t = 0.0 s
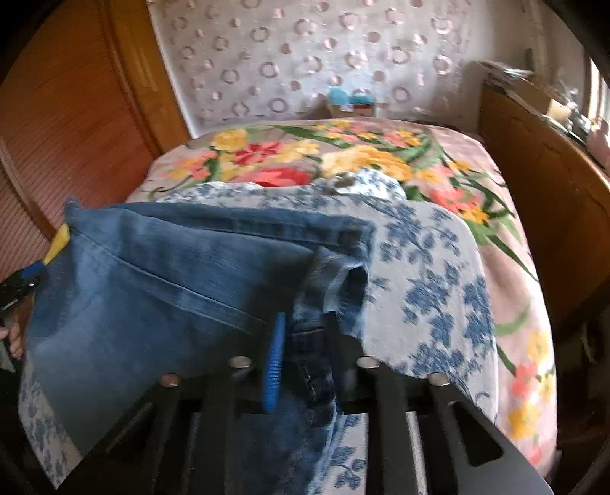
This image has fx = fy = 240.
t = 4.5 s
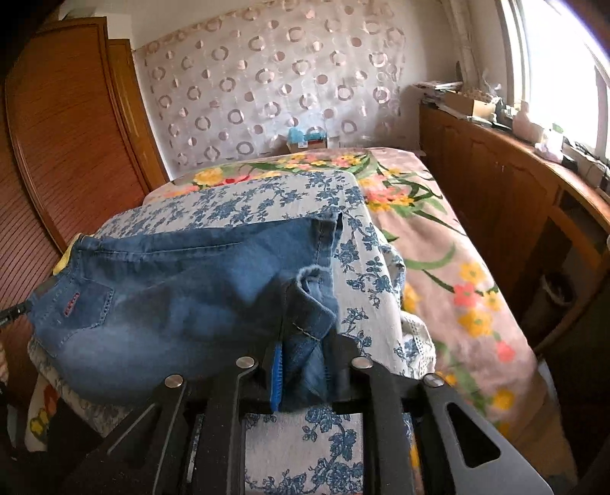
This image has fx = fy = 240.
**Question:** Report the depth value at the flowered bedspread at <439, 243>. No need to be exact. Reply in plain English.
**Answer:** About 24 inches from the camera.

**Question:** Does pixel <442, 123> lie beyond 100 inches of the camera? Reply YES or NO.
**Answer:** NO

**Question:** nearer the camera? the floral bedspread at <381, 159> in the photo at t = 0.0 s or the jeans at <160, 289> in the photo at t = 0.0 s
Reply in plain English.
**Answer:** It looks like the jeans is nearer.

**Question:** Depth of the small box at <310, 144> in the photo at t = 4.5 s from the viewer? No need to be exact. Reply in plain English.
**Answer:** Depth: 68 inches.

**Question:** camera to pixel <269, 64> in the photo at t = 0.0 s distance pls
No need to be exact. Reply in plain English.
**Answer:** Estimated at 50 inches.

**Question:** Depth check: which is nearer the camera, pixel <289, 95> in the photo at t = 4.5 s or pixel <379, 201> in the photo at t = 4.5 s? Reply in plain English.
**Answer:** Pixel <379, 201> in the photo at t = 4.5 s is in front.

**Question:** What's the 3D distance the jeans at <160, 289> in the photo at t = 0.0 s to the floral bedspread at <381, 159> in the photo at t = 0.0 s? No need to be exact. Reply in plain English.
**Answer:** Just about 27 inches.

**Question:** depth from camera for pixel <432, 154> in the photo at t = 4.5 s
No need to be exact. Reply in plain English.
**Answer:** I'd estimate 61 inches.

